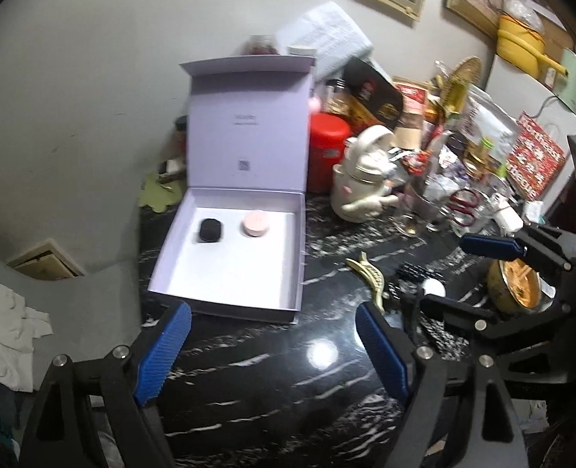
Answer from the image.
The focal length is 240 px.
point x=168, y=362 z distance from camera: 0.081 m.
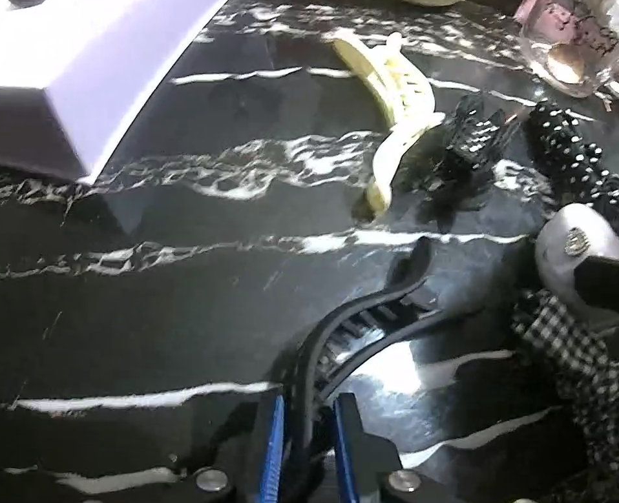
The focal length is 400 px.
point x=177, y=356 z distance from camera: 0.132 m.
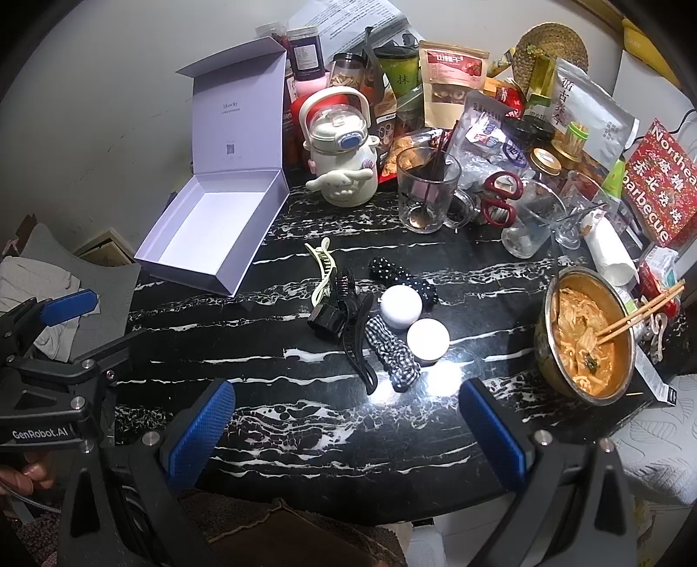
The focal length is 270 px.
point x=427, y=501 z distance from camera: 0.228 m.
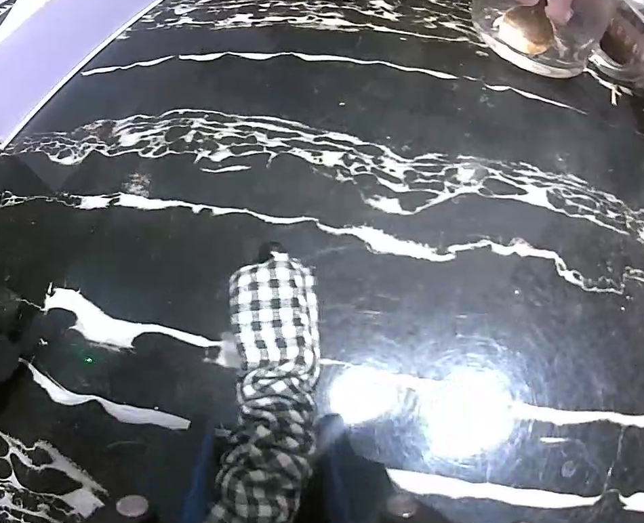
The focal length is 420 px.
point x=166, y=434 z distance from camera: 0.127 m.
